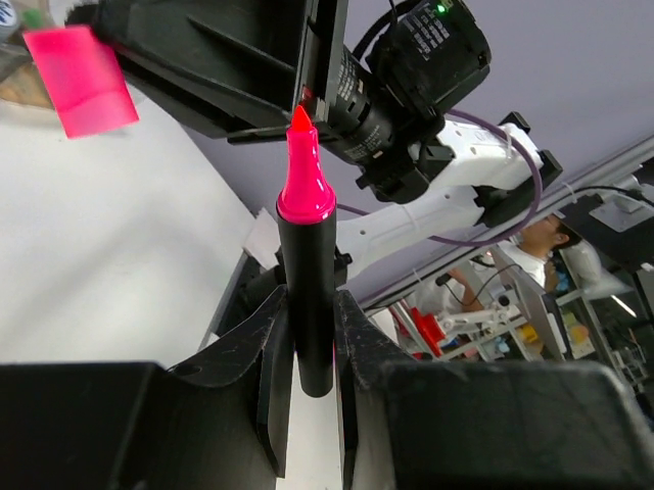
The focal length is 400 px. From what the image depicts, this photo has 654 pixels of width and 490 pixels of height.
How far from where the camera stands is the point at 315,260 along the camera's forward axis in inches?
4.22

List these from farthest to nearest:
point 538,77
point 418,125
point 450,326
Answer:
1. point 450,326
2. point 538,77
3. point 418,125

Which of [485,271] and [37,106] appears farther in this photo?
[485,271]

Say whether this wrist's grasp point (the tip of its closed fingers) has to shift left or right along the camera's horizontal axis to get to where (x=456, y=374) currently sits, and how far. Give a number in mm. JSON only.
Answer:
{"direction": "right", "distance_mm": 17}

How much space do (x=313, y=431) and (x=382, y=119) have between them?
1.356 feet

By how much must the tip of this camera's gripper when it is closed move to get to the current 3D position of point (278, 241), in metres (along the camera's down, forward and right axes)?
(-0.034, 0.603, -0.091)

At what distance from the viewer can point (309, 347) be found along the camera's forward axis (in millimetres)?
133

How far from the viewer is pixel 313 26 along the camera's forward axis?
0.188 m

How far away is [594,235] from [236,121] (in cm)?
81.7

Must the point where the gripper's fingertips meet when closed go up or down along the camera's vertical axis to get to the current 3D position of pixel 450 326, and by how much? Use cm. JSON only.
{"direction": "down", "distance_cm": 27.0}

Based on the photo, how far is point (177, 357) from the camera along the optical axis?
376mm

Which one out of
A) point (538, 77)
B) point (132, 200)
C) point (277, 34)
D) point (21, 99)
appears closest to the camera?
point (277, 34)

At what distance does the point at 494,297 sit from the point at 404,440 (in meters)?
0.967

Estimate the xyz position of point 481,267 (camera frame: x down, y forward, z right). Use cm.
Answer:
(4.0, 92.0, 35.0)

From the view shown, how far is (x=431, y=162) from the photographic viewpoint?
320 mm

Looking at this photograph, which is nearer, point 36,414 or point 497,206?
point 36,414

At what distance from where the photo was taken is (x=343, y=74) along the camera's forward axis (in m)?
0.222

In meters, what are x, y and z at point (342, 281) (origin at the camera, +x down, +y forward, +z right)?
(0.037, 0.488, 0.016)

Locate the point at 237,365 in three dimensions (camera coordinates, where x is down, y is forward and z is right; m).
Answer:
(0.022, 0.076, -0.017)

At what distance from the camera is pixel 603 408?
32mm

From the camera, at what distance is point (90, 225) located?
37.0 cm

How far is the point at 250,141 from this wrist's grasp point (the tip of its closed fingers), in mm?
98

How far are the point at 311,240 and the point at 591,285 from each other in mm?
4792

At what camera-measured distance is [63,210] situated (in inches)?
13.80

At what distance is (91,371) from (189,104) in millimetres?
160

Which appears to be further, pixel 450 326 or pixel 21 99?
pixel 450 326

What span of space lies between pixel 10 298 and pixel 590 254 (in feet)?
15.101
